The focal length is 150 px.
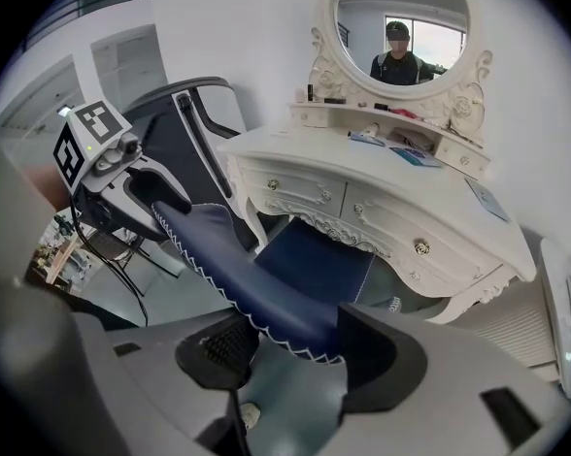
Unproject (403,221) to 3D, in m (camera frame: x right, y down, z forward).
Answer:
(0.238, -0.015, 0.247)

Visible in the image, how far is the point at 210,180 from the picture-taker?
0.68m

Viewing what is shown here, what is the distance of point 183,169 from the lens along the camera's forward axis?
1.863 ft

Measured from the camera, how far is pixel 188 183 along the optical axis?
2.022 ft

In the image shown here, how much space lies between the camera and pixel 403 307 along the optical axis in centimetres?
66.9

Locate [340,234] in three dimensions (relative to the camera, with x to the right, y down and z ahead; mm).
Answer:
(155, 17, 398)

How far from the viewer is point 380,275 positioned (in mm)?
837

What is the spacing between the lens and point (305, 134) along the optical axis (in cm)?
43.8

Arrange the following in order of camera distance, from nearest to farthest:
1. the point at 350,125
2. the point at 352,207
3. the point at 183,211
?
the point at 183,211
the point at 352,207
the point at 350,125

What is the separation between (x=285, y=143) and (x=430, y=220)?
40.1cm

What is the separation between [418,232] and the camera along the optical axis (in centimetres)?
23.1

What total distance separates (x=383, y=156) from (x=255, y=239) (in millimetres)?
946

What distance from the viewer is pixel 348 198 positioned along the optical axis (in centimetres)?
32.2

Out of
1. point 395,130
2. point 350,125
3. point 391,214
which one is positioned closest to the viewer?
point 391,214

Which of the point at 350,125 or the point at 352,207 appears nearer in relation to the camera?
the point at 352,207

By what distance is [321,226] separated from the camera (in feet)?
1.43

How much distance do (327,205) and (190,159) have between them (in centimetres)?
62.1

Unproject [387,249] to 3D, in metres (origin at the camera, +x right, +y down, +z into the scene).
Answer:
(0.253, 0.053, 0.313)

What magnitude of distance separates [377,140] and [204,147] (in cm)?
68.8

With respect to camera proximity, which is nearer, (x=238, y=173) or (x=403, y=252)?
(x=403, y=252)

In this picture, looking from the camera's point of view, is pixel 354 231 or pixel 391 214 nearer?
pixel 391 214

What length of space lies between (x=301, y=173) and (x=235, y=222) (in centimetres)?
66.3

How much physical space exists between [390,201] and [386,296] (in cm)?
80.3
